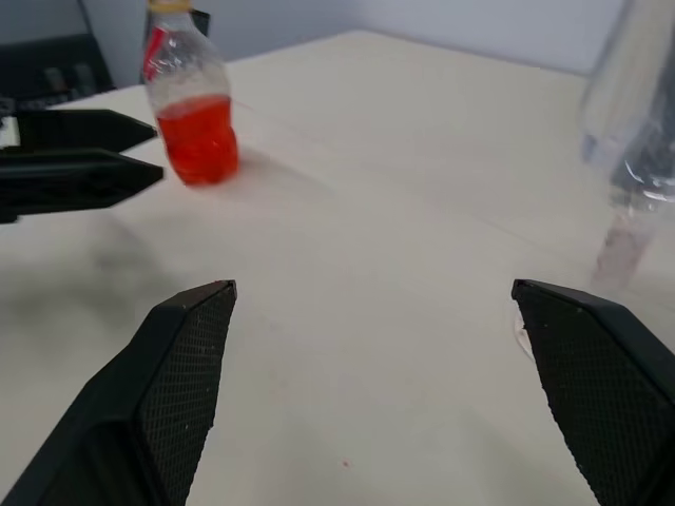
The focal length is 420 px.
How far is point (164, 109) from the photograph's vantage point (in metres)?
0.322

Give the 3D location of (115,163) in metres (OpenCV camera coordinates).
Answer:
(-0.099, -0.042, 0.183)

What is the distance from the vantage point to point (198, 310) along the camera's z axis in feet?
0.259

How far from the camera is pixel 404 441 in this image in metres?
0.192

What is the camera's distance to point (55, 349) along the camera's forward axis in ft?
0.776

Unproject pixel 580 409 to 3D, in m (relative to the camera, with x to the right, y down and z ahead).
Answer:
(0.045, 0.028, 0.076)

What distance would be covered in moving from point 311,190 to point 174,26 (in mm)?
167

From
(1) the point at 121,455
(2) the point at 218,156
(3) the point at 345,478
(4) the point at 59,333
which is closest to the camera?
(1) the point at 121,455

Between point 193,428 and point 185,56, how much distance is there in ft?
1.043

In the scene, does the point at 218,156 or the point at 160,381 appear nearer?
the point at 160,381

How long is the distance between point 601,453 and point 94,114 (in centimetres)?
28.4

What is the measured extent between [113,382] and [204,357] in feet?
0.071

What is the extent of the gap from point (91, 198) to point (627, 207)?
0.781 feet

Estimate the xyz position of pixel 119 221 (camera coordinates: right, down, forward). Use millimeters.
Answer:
(-179, -29, 338)

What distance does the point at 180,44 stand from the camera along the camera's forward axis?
31.3 cm

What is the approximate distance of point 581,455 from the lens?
0.075 meters

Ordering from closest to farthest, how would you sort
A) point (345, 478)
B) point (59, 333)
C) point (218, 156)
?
point (345, 478) → point (59, 333) → point (218, 156)

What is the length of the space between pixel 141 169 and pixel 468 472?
0.201 meters

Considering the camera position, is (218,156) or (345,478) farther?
(218,156)

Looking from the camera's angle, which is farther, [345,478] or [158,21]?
[158,21]

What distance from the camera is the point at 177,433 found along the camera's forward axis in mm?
67

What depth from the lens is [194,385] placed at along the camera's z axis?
0.246 ft

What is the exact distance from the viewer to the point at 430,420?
0.199 m
